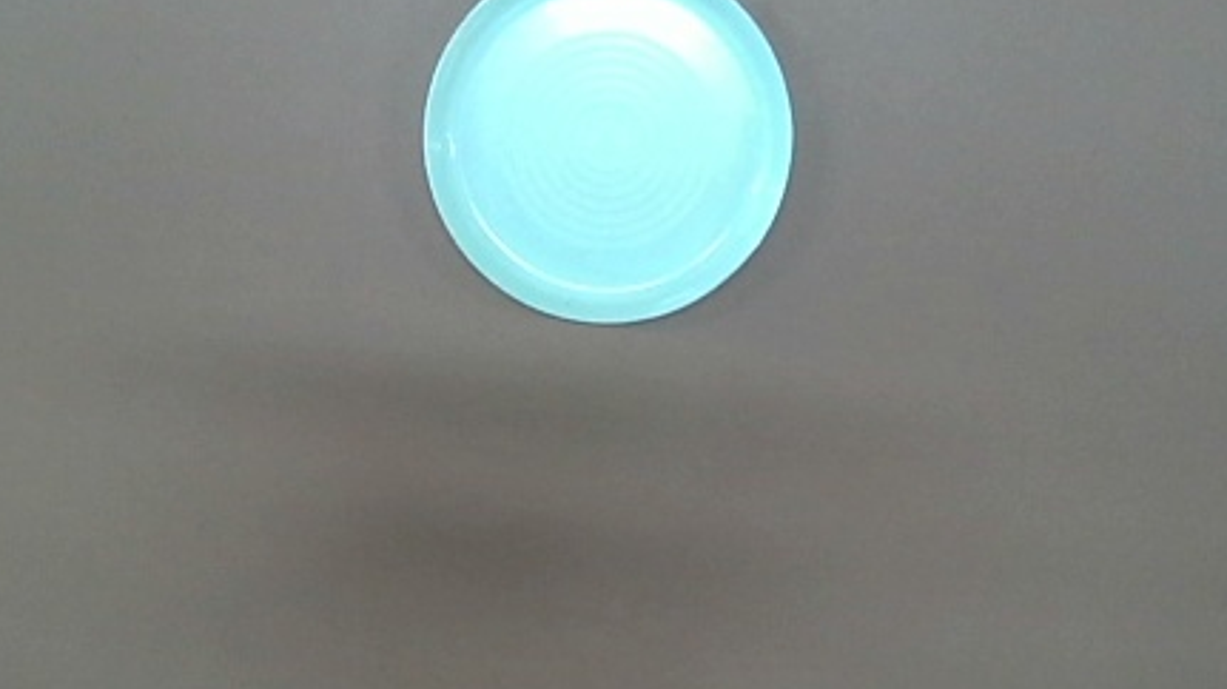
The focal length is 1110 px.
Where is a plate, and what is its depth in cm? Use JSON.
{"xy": [607, 103], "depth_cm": 55.8}
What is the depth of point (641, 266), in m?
0.57
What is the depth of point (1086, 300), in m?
0.57
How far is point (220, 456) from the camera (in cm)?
60.6
